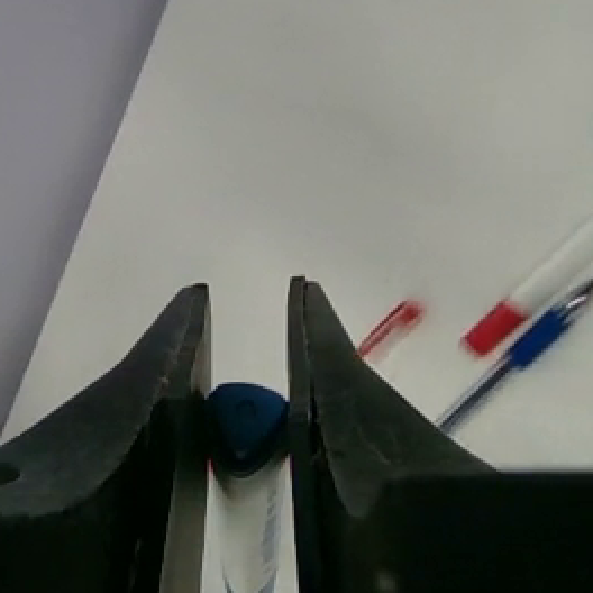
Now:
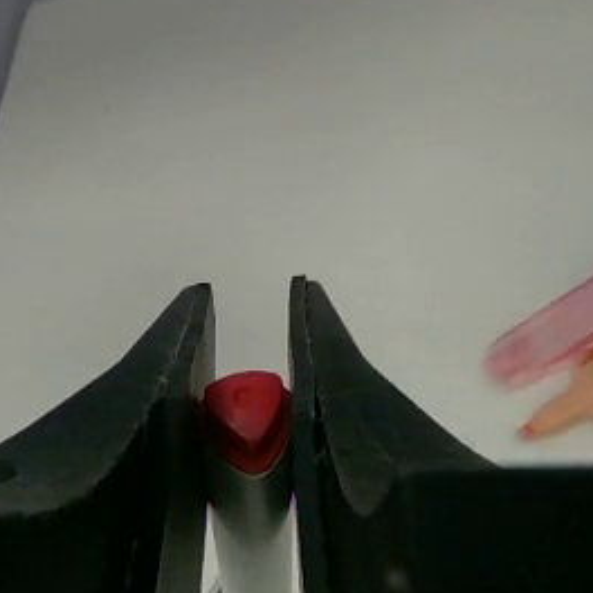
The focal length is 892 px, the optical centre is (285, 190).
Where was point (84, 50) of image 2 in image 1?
out of view
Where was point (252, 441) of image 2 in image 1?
moved
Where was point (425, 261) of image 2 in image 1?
out of view
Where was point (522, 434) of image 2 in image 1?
out of view
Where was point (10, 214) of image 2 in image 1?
out of view
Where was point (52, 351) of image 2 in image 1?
[286, 80]
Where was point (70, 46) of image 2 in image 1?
out of view
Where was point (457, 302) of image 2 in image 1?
out of view
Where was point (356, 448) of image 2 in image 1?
on the gripper
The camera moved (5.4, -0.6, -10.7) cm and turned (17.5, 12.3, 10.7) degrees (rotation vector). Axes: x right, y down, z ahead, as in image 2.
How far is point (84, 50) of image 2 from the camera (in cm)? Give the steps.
Match in image 1: out of view, so can't triangulate
Depth ≈ 73.7 cm
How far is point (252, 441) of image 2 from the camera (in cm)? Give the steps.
Match in image 1: it moved, so can't triangulate
Depth ≈ 11.1 cm
